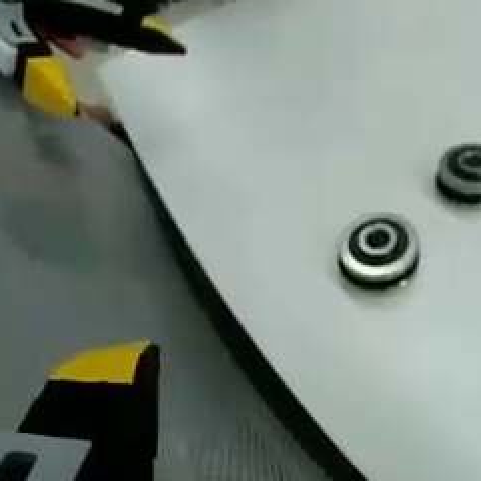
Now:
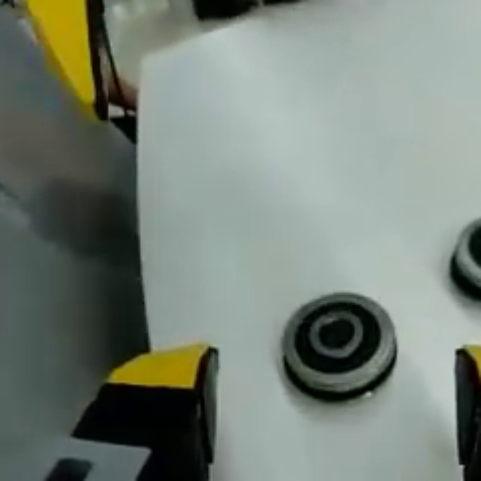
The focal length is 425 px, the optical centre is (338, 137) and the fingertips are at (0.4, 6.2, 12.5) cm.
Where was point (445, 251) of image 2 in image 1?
[430, 174]
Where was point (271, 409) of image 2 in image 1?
[336, 307]
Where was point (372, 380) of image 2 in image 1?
[407, 269]
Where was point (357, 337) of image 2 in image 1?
[392, 240]
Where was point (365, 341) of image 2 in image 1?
[398, 242]
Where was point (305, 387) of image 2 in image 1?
[358, 281]
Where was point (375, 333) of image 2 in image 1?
[404, 236]
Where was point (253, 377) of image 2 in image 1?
[313, 284]
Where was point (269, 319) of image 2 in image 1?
[318, 242]
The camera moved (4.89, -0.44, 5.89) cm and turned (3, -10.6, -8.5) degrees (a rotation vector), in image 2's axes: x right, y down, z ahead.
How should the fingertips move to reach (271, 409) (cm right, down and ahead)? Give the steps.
Match in image 1: (336, 307)
Lens distortion: too large to triangulate
Depth by eye ~ 13.6 cm
Right of the camera ~ -2.5 cm
Down from the camera ~ 10.4 cm
Offset = (right, down, depth) - fingertips = (-2.5, 10.4, 13.6) - (0.4, 6.2, 12.5) = (-2.9, 4.2, 1.1) cm
Between the fingers? no
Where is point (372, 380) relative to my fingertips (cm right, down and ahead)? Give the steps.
Match in image 1: (407, 269)
Lens distortion: large, but it has little effect on this depth
Corrected for the turn = (407, 269) rotated by (-3, 10.6, 8.5) degrees = (469, 316)
Shift in x = 469 - 372 = 97 px
Pixels from centre = 469 - 338 = 131 px
Depth = (focal length * move right - pixels from centre * move ahead) / shift = (425 * 4.89 - 131 * 5.89) / 97 = (2078.25 - 771.59) / 97 = 1306.66 / 97 = 13.5 cm
Right of the camera ~ 1.2 cm
Down from the camera ~ 8.8 cm
Offset = (right, down, depth) - fingertips = (1.2, 8.8, 13.5) - (0.4, 6.2, 12.5) = (0.8, 2.6, 1.0) cm
Between the fingers? no
